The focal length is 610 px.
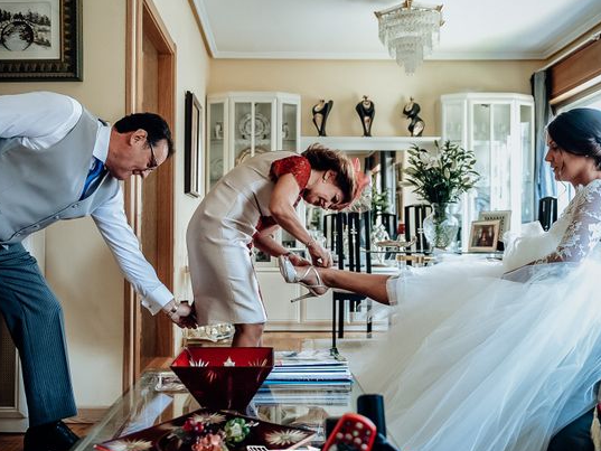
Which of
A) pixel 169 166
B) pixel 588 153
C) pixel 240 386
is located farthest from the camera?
pixel 169 166

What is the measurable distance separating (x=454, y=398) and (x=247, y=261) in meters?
1.06

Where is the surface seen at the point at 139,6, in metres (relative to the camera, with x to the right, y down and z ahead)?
(-0.74, -1.01, 2.79)

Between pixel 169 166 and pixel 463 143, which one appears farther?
pixel 463 143

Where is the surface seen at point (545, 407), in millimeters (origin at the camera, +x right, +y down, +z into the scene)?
(592, 441, 1486)

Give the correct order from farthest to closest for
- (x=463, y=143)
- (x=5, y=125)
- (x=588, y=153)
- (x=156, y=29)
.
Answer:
(x=463, y=143) → (x=156, y=29) → (x=588, y=153) → (x=5, y=125)

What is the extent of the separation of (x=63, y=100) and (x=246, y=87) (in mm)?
4393

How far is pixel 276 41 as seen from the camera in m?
5.76

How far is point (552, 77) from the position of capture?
5988mm

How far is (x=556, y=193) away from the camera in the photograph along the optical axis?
5934 millimetres

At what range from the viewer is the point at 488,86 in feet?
20.3

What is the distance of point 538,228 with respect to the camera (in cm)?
235

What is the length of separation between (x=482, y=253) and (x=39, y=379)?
2.55 m

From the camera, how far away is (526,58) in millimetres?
6177

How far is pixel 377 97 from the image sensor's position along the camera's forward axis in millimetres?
6193

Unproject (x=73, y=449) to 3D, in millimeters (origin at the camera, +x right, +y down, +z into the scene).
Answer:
(-390, 385, 1039)

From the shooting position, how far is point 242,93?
5.85 m

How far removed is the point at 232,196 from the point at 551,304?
1.20m

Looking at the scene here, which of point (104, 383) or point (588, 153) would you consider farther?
point (104, 383)

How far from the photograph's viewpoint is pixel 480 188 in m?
6.00

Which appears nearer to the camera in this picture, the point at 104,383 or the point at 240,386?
the point at 240,386

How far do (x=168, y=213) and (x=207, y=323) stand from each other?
74.9 inches

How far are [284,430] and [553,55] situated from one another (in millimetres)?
5835
